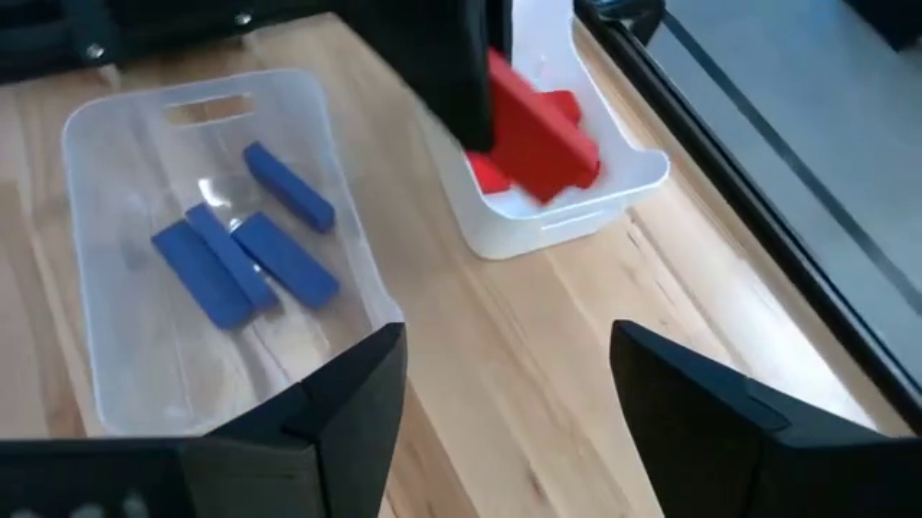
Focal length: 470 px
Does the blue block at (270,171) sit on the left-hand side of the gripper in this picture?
yes

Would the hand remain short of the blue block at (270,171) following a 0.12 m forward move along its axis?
yes

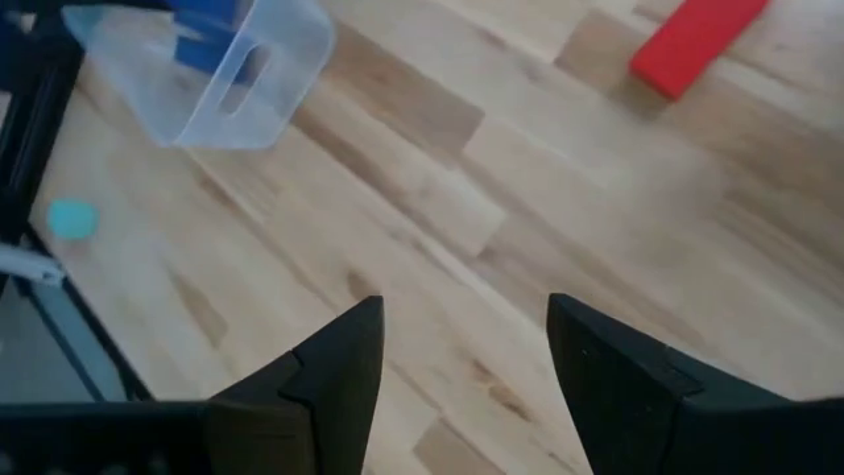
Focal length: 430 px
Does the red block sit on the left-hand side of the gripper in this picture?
no

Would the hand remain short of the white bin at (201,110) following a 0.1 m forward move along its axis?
yes

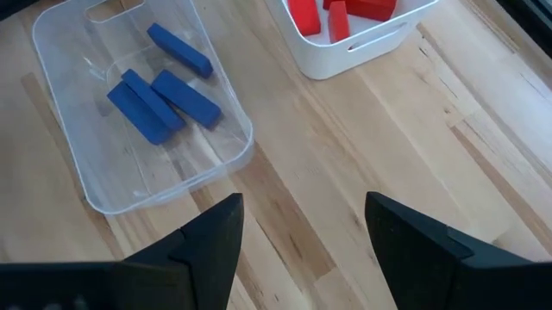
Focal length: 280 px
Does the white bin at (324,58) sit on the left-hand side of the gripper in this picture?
no

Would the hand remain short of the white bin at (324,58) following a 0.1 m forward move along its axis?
yes

